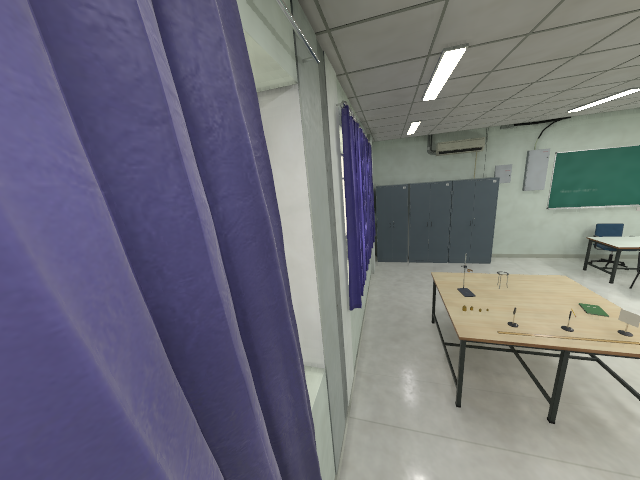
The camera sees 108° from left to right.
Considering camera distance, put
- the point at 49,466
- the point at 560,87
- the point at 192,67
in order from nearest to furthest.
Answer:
the point at 49,466, the point at 192,67, the point at 560,87

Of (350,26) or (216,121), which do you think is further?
(350,26)

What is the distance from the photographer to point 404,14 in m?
1.323

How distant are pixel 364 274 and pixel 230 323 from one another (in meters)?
2.538

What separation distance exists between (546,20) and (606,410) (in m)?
3.410

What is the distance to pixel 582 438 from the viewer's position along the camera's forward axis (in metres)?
2.035

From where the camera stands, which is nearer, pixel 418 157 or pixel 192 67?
pixel 192 67

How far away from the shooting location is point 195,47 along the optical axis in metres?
0.434

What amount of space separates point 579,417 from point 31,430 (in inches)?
145.54

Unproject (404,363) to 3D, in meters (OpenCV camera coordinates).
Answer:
(1.092, 1.597, 3.002)

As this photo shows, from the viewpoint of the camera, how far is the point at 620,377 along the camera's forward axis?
7.692ft

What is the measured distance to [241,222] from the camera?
56.4 centimetres

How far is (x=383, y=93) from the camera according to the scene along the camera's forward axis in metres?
2.584

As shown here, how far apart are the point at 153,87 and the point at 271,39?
2.620 feet

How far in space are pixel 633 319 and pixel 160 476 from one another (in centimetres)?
333.0

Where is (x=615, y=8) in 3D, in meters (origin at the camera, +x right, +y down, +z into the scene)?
(1.829, -1.433, 1.437)

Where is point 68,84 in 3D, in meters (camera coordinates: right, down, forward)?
(-0.316, -0.195, 0.292)

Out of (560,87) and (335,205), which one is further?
(560,87)

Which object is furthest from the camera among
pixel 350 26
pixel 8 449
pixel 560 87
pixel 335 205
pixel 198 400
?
pixel 560 87

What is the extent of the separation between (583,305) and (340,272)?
2.644m

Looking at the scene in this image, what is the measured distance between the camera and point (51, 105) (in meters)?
0.267

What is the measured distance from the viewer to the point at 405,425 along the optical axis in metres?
2.265

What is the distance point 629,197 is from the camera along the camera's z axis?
5.125 metres
